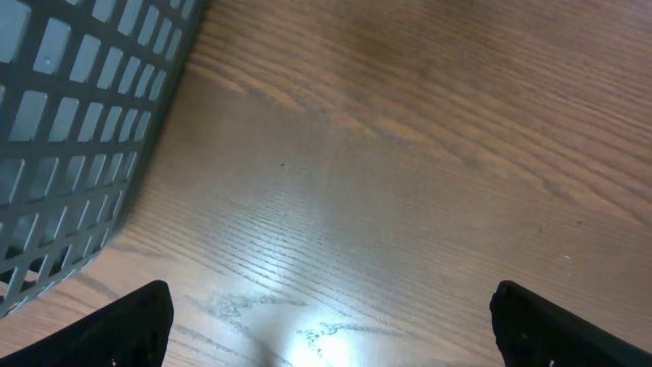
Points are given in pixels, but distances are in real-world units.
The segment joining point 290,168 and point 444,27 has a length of 199 millimeters.
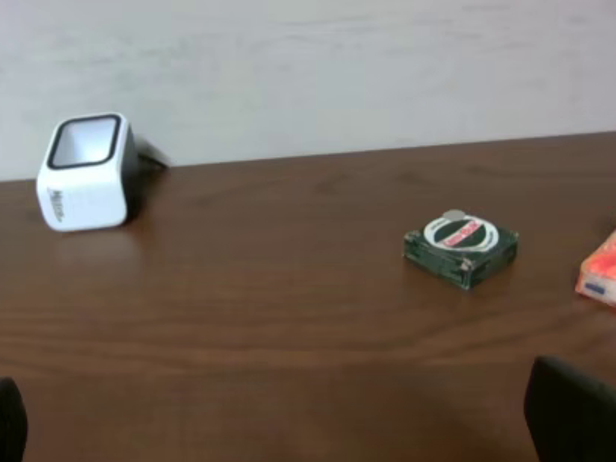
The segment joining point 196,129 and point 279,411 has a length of 406 millimeters.
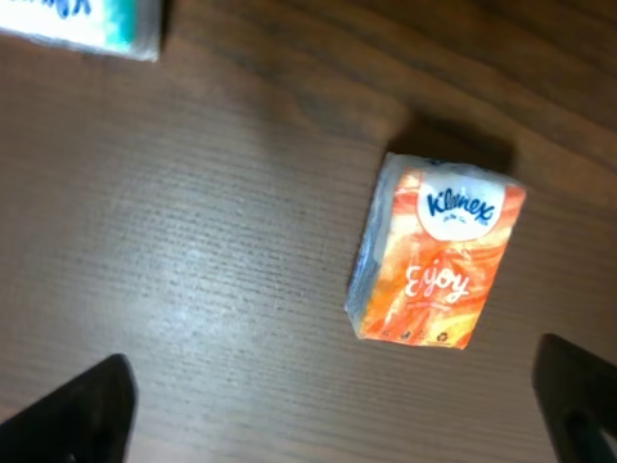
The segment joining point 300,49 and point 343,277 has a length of 97 millimeters.
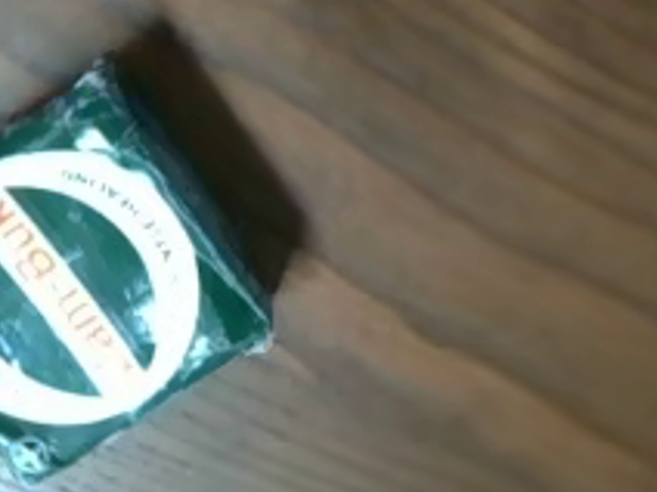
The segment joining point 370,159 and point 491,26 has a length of 37 millimeters.
